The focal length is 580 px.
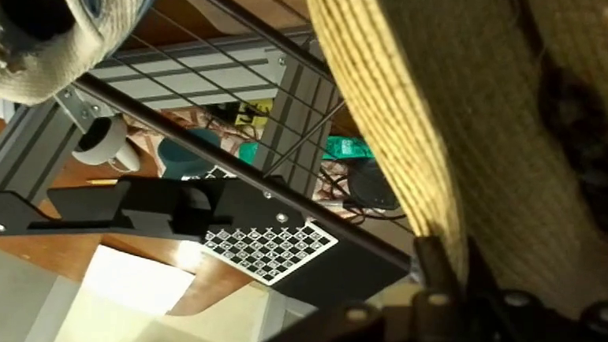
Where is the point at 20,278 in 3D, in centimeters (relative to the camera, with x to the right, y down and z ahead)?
(-122.2, 46.9, 254.2)

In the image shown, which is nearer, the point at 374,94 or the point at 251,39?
the point at 374,94

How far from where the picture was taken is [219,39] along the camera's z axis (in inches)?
30.38

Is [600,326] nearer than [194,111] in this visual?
Yes

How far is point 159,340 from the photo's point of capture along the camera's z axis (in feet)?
11.40

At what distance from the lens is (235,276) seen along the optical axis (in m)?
1.29

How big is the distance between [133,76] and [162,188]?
0.30 meters

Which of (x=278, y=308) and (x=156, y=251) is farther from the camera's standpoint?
(x=278, y=308)

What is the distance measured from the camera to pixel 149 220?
58.7cm

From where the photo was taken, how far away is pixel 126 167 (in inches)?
40.19

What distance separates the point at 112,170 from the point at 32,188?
0.26 meters

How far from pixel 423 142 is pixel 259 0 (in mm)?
605

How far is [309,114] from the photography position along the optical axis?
65.3 centimetres

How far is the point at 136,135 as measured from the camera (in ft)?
3.18

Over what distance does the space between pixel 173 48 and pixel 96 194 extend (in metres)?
0.25

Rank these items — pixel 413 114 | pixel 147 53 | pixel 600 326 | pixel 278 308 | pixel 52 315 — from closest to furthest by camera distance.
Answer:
pixel 600 326
pixel 413 114
pixel 147 53
pixel 52 315
pixel 278 308

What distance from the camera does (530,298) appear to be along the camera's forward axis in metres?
0.12

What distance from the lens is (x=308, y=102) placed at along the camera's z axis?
65.3cm

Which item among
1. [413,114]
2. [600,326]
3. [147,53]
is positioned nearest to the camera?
[600,326]

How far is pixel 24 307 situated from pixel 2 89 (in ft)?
8.21

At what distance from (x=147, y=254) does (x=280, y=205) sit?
2.490 feet

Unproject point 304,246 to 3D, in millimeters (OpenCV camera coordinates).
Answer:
(1, 144, 1094)

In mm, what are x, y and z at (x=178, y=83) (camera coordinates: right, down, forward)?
(-174, -120, 831)
